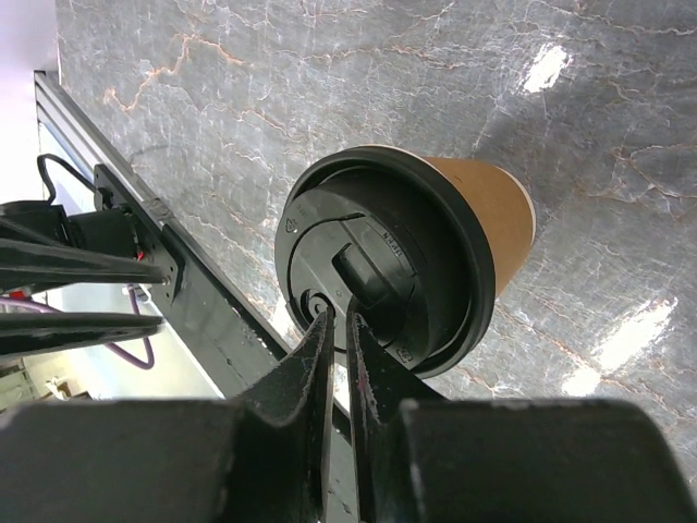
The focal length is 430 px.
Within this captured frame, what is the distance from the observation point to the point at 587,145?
18.2 cm

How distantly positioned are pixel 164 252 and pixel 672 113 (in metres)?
0.432

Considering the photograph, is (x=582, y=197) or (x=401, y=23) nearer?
(x=582, y=197)

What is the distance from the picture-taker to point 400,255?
0.123m

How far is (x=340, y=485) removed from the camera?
36.7cm

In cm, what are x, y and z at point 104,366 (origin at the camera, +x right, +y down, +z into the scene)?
(-43.1, 18.5, 75.2)

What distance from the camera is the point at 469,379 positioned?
25.4 centimetres

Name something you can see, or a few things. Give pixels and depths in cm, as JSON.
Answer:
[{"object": "black lid", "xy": [419, 255], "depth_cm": 12.3}, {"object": "tan paper cup", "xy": [500, 213], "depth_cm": 15.9}]

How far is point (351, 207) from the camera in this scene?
13.0cm

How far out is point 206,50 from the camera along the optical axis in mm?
335

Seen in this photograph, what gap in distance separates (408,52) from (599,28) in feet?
0.295

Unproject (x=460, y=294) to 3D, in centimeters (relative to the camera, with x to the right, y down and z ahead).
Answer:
(3.5, 1.0, 13.2)

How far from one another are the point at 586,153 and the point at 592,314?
0.075 metres

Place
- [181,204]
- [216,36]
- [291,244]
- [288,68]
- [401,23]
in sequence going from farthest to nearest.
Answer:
1. [181,204]
2. [216,36]
3. [288,68]
4. [401,23]
5. [291,244]

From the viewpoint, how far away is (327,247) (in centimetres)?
14.4

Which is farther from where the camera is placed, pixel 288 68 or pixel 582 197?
pixel 288 68

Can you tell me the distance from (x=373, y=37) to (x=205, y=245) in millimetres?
259

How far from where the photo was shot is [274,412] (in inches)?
2.72
